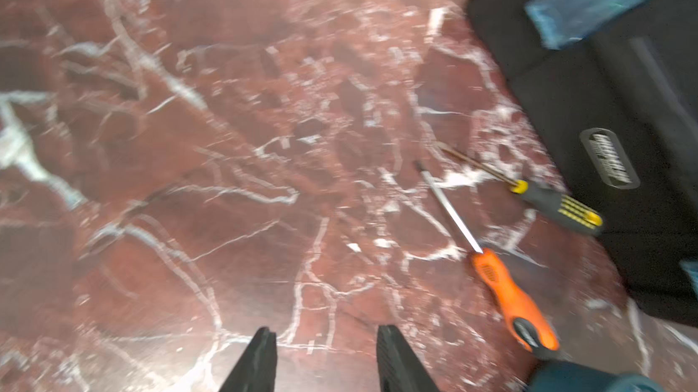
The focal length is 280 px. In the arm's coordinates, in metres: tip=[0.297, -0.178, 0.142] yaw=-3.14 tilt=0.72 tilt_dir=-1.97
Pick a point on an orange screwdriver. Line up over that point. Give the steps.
Orange screwdriver: pixel (507, 297)
Spot straight below the gripper: (271, 278)
Error right in the image ≈ 0.203 m
Error up in the image ≈ -0.020 m
Image right, in the arm's axes = (cos(yaw), sin(yaw)) = (cos(-3.14), sin(-3.14)) = (-1.000, -0.002)
Image up, in the arm's axes = (-sin(yaw), cos(yaw)) = (0.002, -1.000)
Move = error right × image right + error up × image up = 0.203 × (-1.000, -0.002) + (-0.020) × (0.002, -1.000) = (-0.203, 0.020) m
Target = tip + move = (0.297, -0.178) + (-0.203, 0.020) = (0.094, -0.158) m
Length of the move = √((-0.203)² + 0.020²) = 0.204 m
Lined up before the move (within 0.02 m)? 0.204 ≥ 0.02, so no
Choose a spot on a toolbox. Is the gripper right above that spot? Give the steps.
Toolbox: pixel (621, 101)
Spot straight below the gripper: (271, 278)
Error right in the image ≈ 0.269 m
Error up in the image ≈ 0.133 m
Image right, in the arm's axes = (cos(yaw), sin(yaw)) = (cos(-3.14), sin(-3.14)) = (-1.000, -0.002)
Image up, in the arm's axes = (-sin(yaw), cos(yaw)) = (0.002, -1.000)
Move = error right × image right + error up × image up = 0.269 × (-1.000, -0.002) + 0.133 × (0.002, -1.000) = (-0.269, -0.134) m
Target = tip + move = (0.297, -0.178) + (-0.269, -0.134) = (0.028, -0.312) m
Length of the move = √((-0.269)² + (-0.134)²) = 0.301 m
Lined up (within 0.02 m)? 0.301 ≥ 0.02, so no
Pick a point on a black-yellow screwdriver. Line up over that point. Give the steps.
Black-yellow screwdriver: pixel (560, 210)
Spot straight below the gripper: (271, 278)
Error right in the image ≈ 0.278 m
Error up in the image ≈ 0.054 m
Image right, in the arm's axes = (cos(yaw), sin(yaw)) = (cos(-3.14), sin(-3.14)) = (-1.000, -0.002)
Image up, in the arm's axes = (-sin(yaw), cos(yaw)) = (0.002, -1.000)
Move = error right × image right + error up × image up = 0.278 × (-1.000, -0.002) + 0.054 × (0.002, -1.000) = (-0.278, -0.055) m
Target = tip + move = (0.297, -0.178) + (-0.278, -0.055) = (0.019, -0.233) m
Length of the move = √((-0.278)² + (-0.055)²) = 0.283 m
Lined up before the move (within 0.02 m)? 0.283 ≥ 0.02, so no
